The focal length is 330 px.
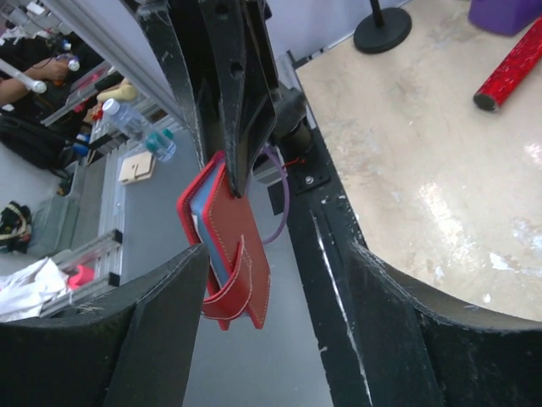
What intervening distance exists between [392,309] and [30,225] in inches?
110.19

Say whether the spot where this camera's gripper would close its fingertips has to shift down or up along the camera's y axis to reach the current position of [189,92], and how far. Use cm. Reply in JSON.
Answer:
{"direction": "up", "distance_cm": 9.1}

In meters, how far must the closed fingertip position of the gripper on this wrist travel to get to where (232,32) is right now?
0.128

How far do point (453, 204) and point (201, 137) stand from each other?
384 millimetres

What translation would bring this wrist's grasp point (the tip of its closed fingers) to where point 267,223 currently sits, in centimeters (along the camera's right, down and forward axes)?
(-1.7, 0.8, 44.1)

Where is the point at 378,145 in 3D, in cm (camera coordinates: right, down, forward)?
(16.9, -10.6, 56.0)

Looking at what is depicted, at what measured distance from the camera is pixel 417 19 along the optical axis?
64.1cm

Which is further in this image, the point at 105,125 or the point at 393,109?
the point at 105,125

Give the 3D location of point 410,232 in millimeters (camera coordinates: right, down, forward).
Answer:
(188, 34, 472)

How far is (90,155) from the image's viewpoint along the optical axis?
268.5 cm

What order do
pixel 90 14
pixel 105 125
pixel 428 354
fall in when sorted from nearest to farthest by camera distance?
pixel 428 354
pixel 90 14
pixel 105 125

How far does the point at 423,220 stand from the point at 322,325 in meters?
0.205

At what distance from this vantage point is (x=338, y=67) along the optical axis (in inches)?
27.07

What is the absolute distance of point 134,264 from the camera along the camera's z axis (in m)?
0.708

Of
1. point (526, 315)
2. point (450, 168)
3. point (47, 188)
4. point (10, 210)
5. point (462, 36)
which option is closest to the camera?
point (526, 315)

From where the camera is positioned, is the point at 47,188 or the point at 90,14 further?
the point at 47,188

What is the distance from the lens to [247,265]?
0.220 metres

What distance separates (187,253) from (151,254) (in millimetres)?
622

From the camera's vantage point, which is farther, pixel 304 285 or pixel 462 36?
pixel 462 36

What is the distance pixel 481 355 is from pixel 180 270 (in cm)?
8.5

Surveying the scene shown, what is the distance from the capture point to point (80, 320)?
0.062 meters

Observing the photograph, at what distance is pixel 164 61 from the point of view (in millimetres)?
206

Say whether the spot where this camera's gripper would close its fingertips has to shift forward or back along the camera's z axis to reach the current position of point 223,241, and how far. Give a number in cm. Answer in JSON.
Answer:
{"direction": "forward", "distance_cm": 4.1}

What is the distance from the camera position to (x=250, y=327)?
518mm

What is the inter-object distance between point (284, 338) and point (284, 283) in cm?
8.2

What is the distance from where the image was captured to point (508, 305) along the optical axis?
38.3 cm

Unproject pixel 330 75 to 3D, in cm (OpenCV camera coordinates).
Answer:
(11.0, -27.5, 68.7)
